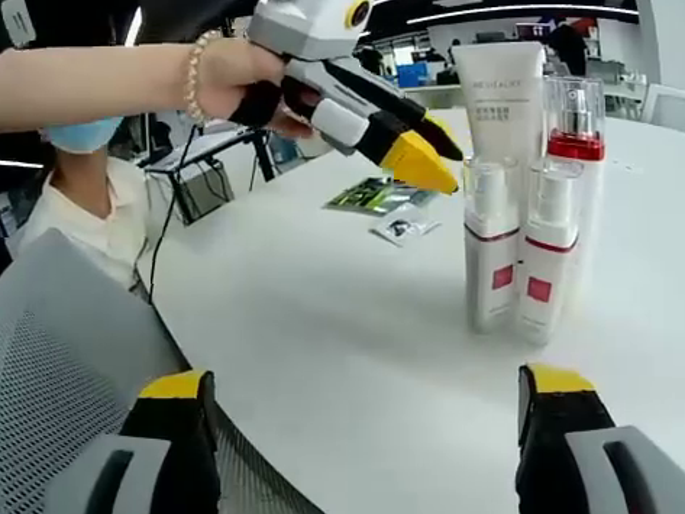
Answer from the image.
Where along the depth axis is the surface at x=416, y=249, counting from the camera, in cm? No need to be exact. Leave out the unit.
31
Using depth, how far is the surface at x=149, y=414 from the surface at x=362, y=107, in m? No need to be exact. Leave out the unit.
0.19
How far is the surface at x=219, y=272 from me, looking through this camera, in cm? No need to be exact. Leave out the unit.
38
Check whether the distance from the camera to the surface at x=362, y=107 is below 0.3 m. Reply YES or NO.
YES
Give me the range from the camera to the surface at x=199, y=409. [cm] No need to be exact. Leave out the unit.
8
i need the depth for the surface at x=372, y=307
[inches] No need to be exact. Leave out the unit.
10
